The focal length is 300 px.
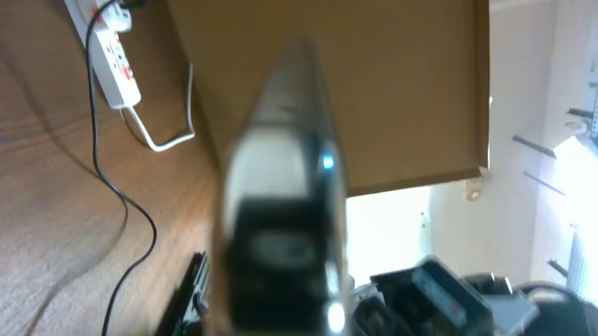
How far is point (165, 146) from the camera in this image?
59.5cm

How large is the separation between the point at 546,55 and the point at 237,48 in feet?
9.161

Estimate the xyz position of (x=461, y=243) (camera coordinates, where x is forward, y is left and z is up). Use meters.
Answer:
(3.059, -1.635, -0.755)

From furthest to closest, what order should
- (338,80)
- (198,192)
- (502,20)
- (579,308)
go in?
(502,20), (338,80), (198,192), (579,308)

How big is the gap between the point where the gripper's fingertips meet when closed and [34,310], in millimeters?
318

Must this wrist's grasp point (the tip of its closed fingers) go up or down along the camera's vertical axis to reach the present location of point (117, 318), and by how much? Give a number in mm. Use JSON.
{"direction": "down", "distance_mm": 153}

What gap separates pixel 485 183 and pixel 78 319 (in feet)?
10.572

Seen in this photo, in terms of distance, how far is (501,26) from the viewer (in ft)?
7.860

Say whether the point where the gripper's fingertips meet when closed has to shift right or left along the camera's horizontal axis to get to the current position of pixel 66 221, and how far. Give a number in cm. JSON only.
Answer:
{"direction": "left", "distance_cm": 25.6}

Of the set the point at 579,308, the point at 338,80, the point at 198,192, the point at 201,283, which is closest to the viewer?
the point at 579,308

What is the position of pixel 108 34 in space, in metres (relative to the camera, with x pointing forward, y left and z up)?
(0.432, 0.275, 0.194)

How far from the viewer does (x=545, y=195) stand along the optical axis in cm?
279.5

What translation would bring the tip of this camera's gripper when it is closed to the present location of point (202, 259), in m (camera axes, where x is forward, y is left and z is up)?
(0.541, 0.204, -0.158)

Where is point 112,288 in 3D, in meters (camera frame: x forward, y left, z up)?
(0.377, 0.235, -0.151)

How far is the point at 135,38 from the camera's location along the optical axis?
1.866 ft

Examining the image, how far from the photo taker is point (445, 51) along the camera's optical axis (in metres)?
0.831

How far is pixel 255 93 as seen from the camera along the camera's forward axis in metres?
0.874

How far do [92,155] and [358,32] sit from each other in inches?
27.55

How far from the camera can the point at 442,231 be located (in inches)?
118.63

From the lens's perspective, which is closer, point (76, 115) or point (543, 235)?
point (76, 115)

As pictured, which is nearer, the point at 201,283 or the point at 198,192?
the point at 201,283

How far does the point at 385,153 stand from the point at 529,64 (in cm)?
240.6

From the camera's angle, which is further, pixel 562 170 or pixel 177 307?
pixel 562 170

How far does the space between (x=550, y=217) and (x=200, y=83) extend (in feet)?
10.893

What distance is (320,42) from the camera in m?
0.827

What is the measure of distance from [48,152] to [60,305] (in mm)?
160

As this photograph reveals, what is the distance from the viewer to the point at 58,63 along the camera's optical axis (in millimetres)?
367
